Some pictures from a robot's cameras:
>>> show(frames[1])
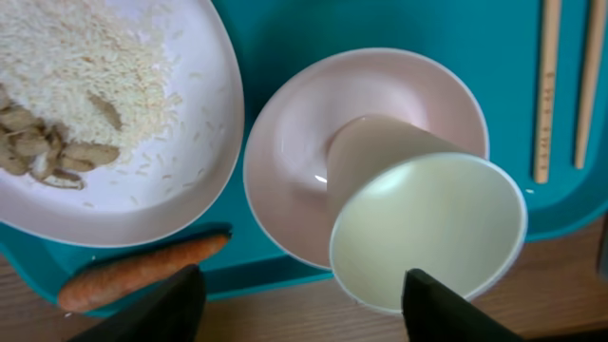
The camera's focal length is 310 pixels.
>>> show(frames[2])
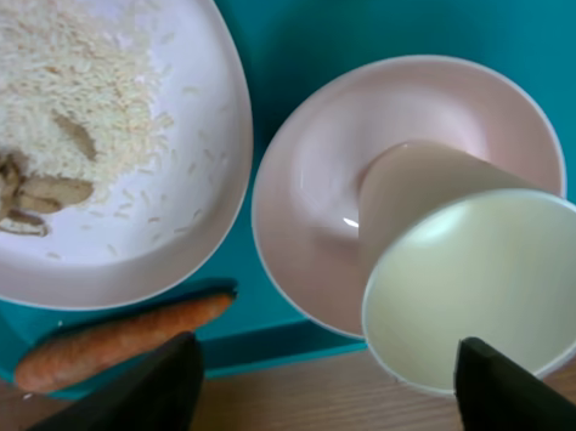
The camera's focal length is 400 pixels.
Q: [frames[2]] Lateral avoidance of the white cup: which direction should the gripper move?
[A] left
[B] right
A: A
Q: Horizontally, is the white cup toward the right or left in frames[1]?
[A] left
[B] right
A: B
